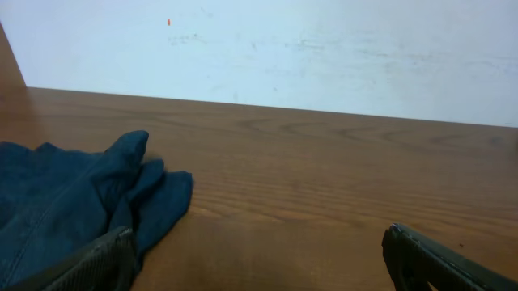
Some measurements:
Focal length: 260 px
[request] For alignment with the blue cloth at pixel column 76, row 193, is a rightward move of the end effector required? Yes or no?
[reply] no
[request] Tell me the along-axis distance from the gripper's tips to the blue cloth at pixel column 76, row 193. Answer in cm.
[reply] Counting only the direction the gripper points, the blue cloth at pixel column 76, row 193 is ahead of the jaw tips by 12.7 centimeters.
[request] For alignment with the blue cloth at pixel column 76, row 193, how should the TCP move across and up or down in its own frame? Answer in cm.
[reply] To line the gripper up with the blue cloth at pixel column 76, row 193 in its own frame, it should move 17.1 centimeters to the left and 7.4 centimeters down.
